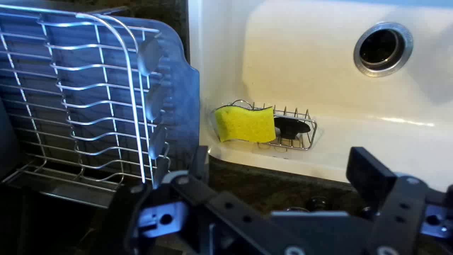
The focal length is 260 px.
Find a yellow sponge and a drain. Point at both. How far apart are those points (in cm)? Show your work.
Yellow sponge: pixel (244, 124), depth ≈ 51.0 cm
Drain: pixel (383, 50), depth ≈ 56.7 cm
Difference across the image ≈ 34.5 cm
Depth difference = 56.7 - 51.0 = 5.7 cm
Distance = √(difference across the image² + depth difference²) = √(34.5² + 5.7²) = 35.0 cm
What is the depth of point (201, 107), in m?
0.463
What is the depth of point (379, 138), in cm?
58.7
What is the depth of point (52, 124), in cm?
48.5
